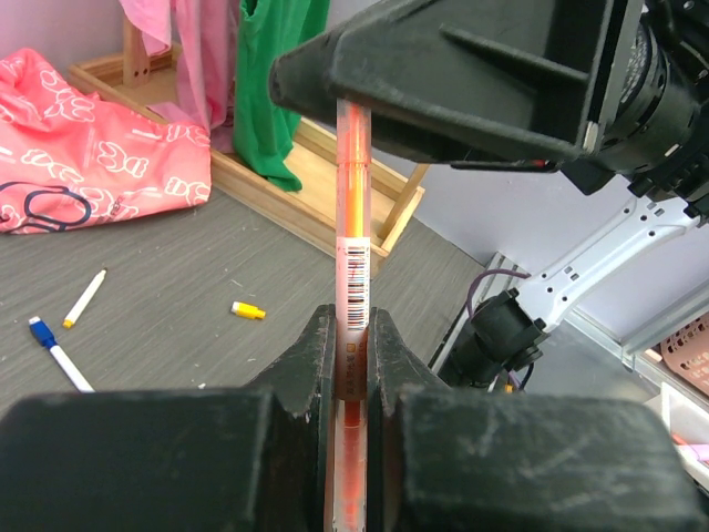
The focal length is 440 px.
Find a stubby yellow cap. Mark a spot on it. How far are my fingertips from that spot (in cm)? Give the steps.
Where the fingertips would meet: pixel (347, 317), depth ≈ 14.9 cm
Stubby yellow cap: pixel (249, 311), depth ≈ 53.8 cm
Forward = object depth - fingertip depth = 53.8 - 14.9 = 38.9 cm
Right of the fingertips ≈ -12.7 cm
Down from the fingertips ≈ 3.7 cm
Distance = sqrt(forward^2 + right^2 + down^2) = sqrt(38.9^2 + (-12.7)^2 + 3.7^2) = 41.1 cm
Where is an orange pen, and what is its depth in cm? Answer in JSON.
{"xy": [352, 261], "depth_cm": 11.9}
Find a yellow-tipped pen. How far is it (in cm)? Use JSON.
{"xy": [84, 297], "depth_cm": 47.3}
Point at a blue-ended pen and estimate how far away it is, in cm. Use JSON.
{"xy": [50, 347], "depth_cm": 42.5}
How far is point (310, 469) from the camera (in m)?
0.065
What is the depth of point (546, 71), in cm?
12.4
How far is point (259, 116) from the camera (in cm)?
60.7
